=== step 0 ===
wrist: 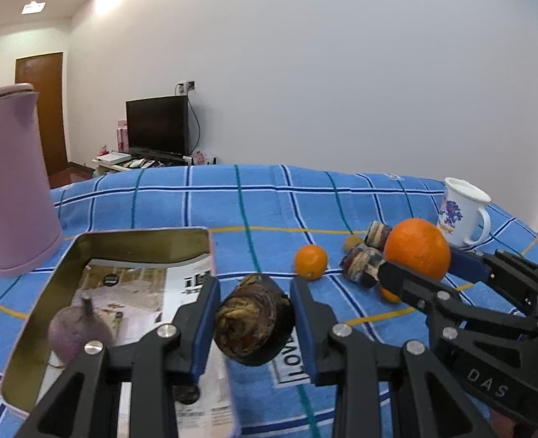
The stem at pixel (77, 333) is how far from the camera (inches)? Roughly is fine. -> 4
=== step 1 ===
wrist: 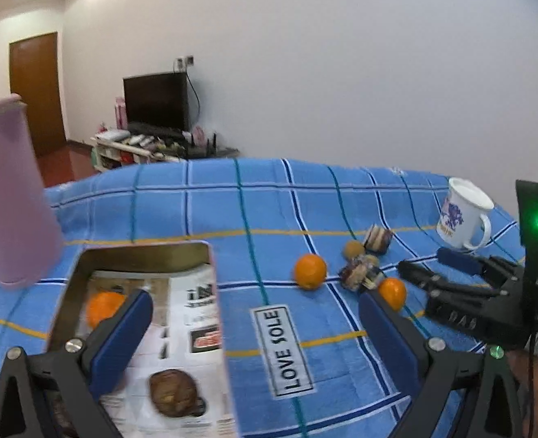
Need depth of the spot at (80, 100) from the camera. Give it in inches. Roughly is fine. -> 92
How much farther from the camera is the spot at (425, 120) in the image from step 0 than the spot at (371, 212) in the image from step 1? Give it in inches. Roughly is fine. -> 25
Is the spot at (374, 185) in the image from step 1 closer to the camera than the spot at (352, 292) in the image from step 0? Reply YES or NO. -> NO.
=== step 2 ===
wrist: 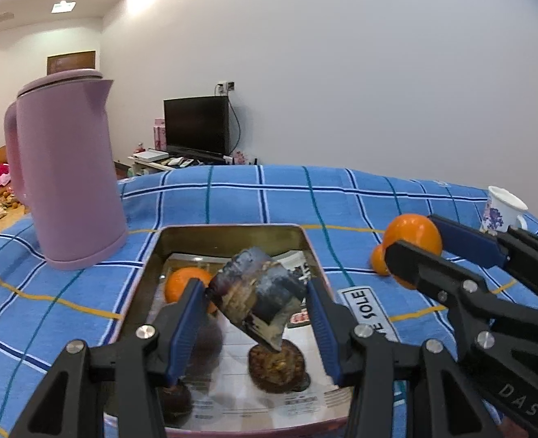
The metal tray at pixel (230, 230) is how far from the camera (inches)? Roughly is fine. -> 10
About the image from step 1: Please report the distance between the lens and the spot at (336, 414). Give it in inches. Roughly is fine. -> 6
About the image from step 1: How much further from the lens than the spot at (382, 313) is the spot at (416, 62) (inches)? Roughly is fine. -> 31
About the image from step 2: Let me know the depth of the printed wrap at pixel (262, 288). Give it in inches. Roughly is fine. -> 4
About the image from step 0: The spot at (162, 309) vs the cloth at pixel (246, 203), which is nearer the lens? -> spot at (162, 309)
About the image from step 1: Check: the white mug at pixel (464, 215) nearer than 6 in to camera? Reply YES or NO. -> NO.
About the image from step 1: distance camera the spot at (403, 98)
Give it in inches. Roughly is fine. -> 40
